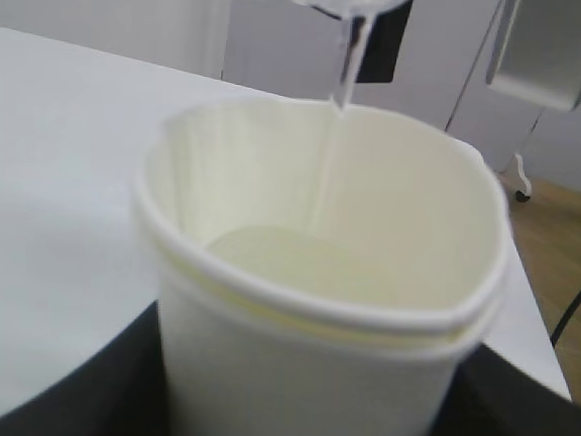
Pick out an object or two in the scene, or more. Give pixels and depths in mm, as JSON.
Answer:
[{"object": "wooden floor", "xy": [567, 268], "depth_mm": 1605}]

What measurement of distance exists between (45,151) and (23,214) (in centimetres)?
7.5

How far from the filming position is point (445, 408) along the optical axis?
0.083m

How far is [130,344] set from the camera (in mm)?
83

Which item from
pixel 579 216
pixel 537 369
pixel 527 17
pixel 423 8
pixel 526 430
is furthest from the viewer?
pixel 579 216

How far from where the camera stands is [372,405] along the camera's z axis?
74 mm

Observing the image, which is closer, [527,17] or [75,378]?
[75,378]

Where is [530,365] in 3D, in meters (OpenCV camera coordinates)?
(0.132, 0.081, 0.281)

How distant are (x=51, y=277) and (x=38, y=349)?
47 mm

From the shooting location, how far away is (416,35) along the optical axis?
1.634 m

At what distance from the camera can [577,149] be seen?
1910mm

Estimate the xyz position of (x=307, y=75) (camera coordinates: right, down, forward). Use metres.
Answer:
(0.058, -0.496, 1.709)

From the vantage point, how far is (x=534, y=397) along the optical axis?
0.236 ft

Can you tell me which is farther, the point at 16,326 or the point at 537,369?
the point at 537,369

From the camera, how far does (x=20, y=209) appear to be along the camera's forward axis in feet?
0.984

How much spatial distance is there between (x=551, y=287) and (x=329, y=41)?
1031 millimetres

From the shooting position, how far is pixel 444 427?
83 millimetres
